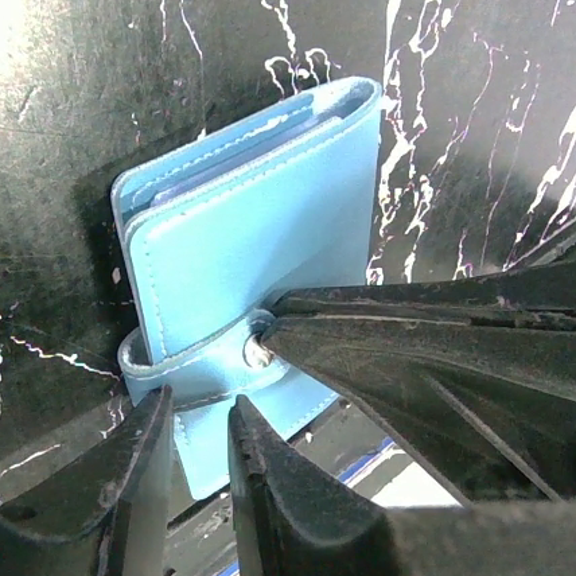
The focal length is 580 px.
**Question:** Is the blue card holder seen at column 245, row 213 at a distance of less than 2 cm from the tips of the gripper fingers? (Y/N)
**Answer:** N

